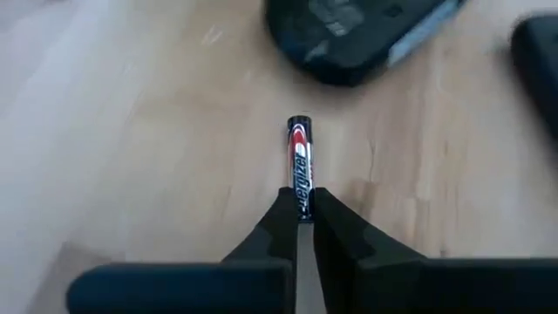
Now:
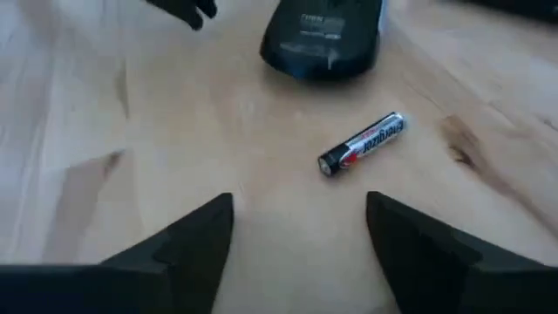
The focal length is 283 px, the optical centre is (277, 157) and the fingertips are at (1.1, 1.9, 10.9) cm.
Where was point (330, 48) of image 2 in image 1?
[323, 39]
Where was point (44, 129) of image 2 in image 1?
out of view
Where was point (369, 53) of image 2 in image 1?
[358, 70]
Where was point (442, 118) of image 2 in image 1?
[363, 179]
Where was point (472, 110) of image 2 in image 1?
[396, 191]
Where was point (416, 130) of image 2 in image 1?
[326, 173]
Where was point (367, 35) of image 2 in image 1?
[372, 50]
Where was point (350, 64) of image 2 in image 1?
[329, 68]
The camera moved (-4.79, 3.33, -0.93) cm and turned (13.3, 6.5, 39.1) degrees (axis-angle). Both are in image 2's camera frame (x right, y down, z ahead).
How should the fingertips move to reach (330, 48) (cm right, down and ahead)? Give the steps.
Same point in image 1: (323, 39)
Lens distortion: small
With the camera's turn undone = (323, 39) rotated by (-13.3, -6.5, -39.1) degrees = (233, 114)
Parallax in x = 233 - 330 = -97 px
Pixels from centre = 233 - 277 = -44 px
Depth = (focal length * move right - pixels from centre * move ahead) / parallax = (283 * (-4.79) - (-44) * (-0.93)) / (-97) = (-1355.57 - 40.92) / (-97) = -1396.49 / (-97) = 14.4 cm
Right of the camera = (x - centre x) * depth / focal length = (330 - 277) * 14.4 / 283 = 2.7 cm
Down from the camera = (y - centre y) * depth / focal length = (48 - 157) * 14.4 / 283 = -5.5 cm
Offset = (right, down, depth) - fingertips = (2.7, -5.5, 14.4) - (1.1, 1.9, 10.9) = (1.6, -7.4, 3.5) cm
Would the fingertips close on that exact spot? no
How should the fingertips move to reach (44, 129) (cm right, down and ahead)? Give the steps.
Same point in image 1: out of view, so can't triangulate
Depth by eye ≈ 15.0 cm
Right of the camera ≈ -12.5 cm
Down from the camera ≈ -1.5 cm
Offset = (right, down, depth) - fingertips = (-12.5, -1.5, 15.0) - (1.1, 1.9, 10.9) = (-13.6, -3.4, 4.1) cm
Would the fingertips close on that exact spot? no
